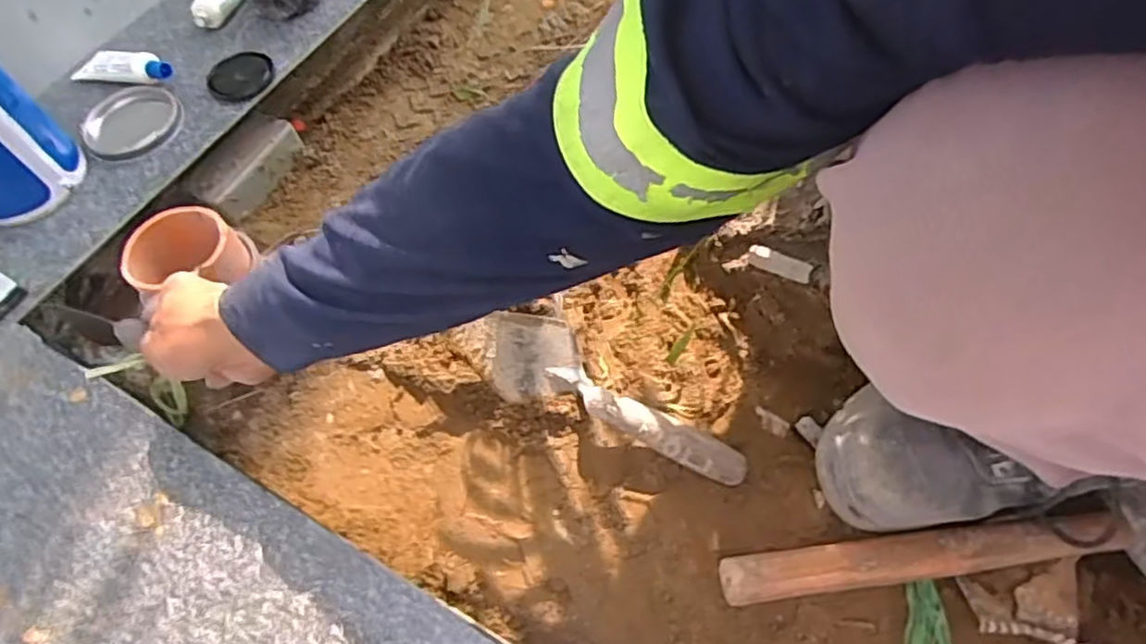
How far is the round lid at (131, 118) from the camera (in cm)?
65.4
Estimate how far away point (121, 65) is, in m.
0.68
